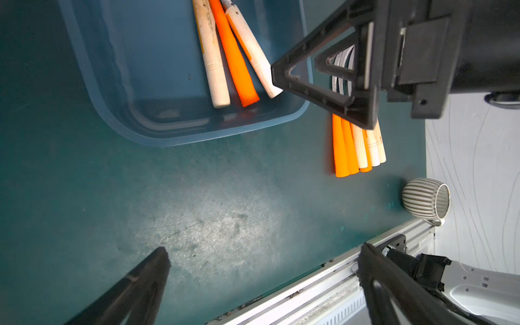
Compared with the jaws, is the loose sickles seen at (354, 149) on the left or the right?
Right.
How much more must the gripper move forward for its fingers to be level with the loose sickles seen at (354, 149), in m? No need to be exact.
About 0.29 m.
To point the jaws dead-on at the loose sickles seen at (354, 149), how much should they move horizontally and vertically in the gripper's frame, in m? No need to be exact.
Right: 0.20 m, down: 0.07 m.
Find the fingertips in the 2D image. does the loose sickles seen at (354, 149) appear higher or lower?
Higher.
